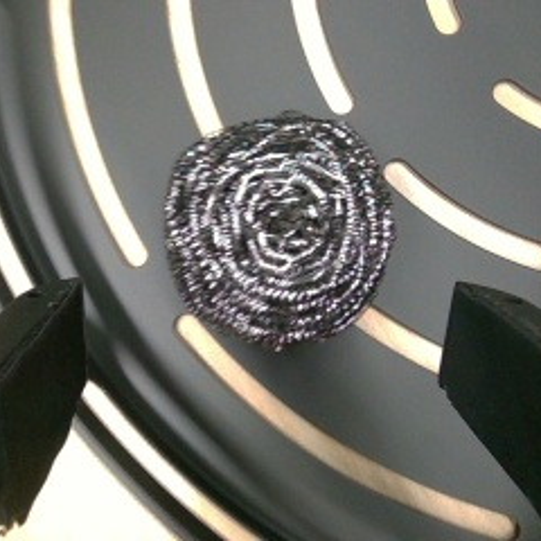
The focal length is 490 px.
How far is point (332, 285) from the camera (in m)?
0.118
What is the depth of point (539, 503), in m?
0.071
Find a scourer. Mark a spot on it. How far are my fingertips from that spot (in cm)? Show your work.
Where the fingertips would meet: pixel (254, 298), depth ≈ 11.2 cm
Scourer: pixel (278, 226), depth ≈ 11.6 cm
Forward = object depth - fingertip depth = 11.6 - 11.2 = 0.4 cm
Right of the fingertips ≈ 0.6 cm
Down from the fingertips ≈ -1.7 cm
Straight-line distance = √(forward² + right² + down²) = √(0.4² + 0.6² + (-1.7)²) = 1.8 cm
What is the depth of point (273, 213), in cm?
11.6
